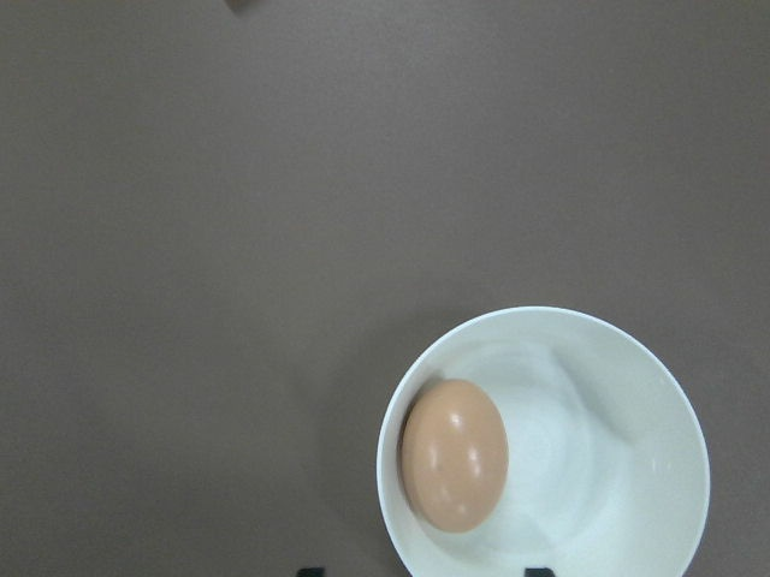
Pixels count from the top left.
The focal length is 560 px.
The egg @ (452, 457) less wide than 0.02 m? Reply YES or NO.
NO

